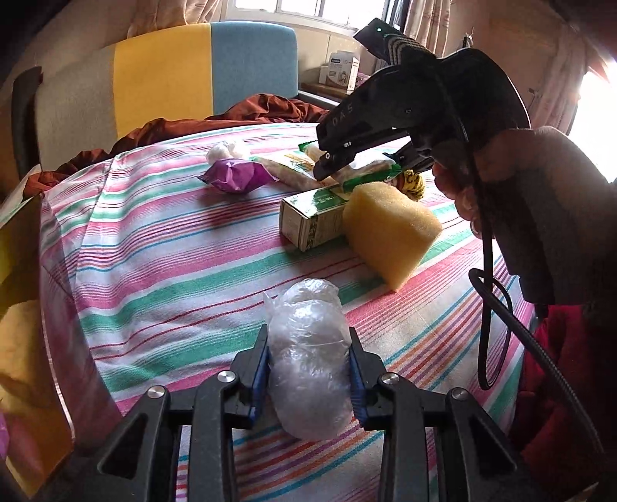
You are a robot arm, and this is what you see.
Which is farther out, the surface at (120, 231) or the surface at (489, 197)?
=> The surface at (120, 231).
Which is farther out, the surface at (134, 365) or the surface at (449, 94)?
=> The surface at (134, 365).
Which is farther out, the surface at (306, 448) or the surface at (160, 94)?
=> The surface at (160, 94).
